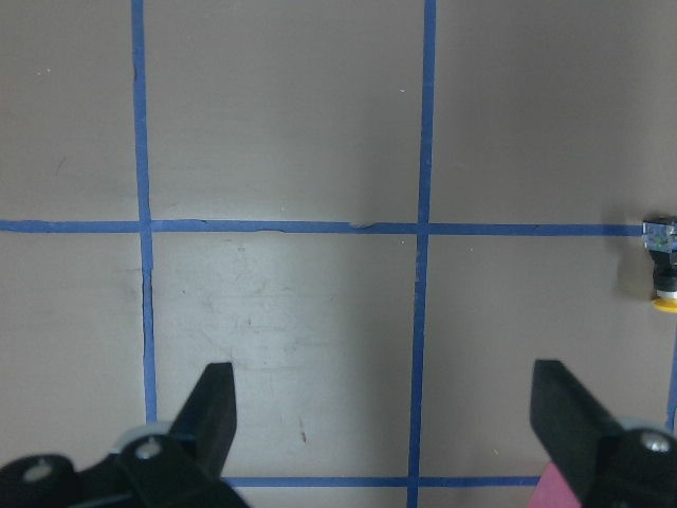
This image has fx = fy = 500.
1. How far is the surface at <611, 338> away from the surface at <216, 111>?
That's roughly 398 millimeters.
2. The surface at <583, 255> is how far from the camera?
Looks like 433 millimeters.
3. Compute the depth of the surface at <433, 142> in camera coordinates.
417 millimeters.
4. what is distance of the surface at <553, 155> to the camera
Depth: 420 millimeters.
